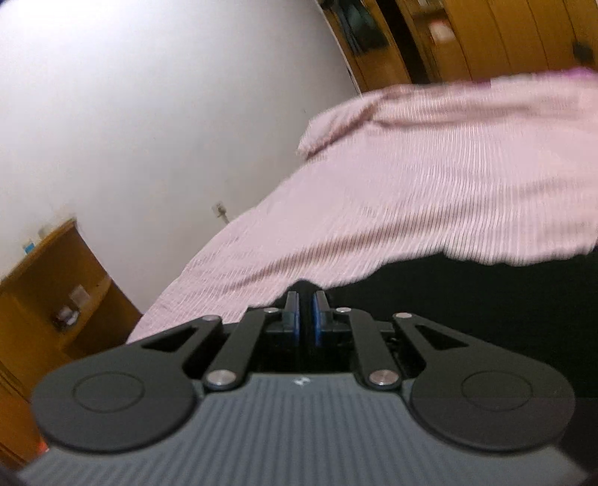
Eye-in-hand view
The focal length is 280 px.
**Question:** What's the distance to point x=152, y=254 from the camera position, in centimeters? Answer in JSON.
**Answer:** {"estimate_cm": 144.5}

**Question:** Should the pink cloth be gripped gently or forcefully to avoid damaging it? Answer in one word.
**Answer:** Gently

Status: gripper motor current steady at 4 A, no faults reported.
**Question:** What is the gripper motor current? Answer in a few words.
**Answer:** 4 A

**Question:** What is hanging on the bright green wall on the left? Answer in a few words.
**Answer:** The wall is whitish grey, not green

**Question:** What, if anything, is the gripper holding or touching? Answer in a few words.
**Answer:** Apparently some black fabric

